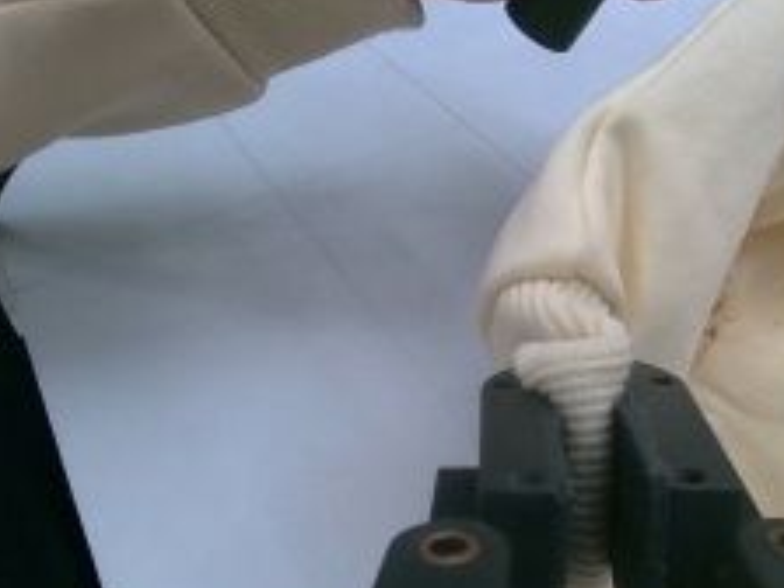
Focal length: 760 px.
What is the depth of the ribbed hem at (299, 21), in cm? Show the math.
True size ≈ 6.1 cm
Edge pixels: (201, 21), (421, 21)
Size in the image = 421 - 201 = 220 px
Depth = focal length × true size / size in the image = 760 × 6.1 / 220 = 21.1 cm
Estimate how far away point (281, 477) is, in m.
0.23
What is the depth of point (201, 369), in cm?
25.8
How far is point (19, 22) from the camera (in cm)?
19.9
